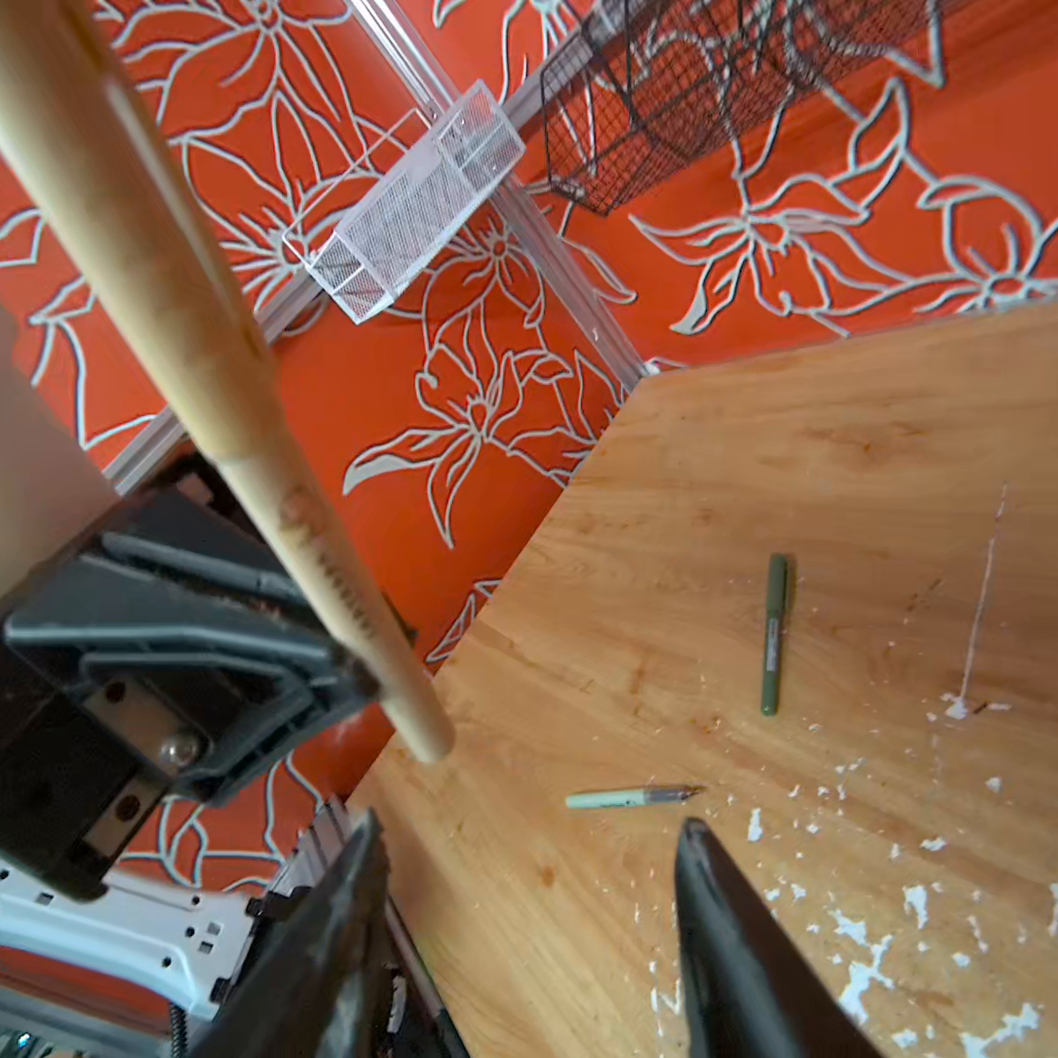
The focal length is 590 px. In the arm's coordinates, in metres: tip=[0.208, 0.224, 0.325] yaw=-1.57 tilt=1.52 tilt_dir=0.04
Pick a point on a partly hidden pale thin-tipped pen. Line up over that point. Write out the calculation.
Partly hidden pale thin-tipped pen: pixel (652, 795)
Going straight down, the gripper lands: below the image
Offset right in the image ≈ -0.124 m
Offset up in the image ≈ 0.228 m
Image right, in the arm's axes = (cos(yaw), sin(yaw)) = (cos(-1.57), sin(-1.57)) = (0.001, -1.000)
Image up, in the arm's axes = (-sin(yaw), cos(yaw)) = (1.000, 0.001)
Move = offset right × image right + offset up × image up = -0.124 × (0.001, -1.000) + 0.228 × (1.000, 0.001) = (0.228, 0.124) m
New position = tip + move = (0.208, 0.224) + (0.228, 0.124) = (0.436, 0.348) m
Distance to move = √(0.228² + 0.124²) = 0.260 m
Lined up already (within 0.02 m)? 0.260 ≥ 0.02, so no
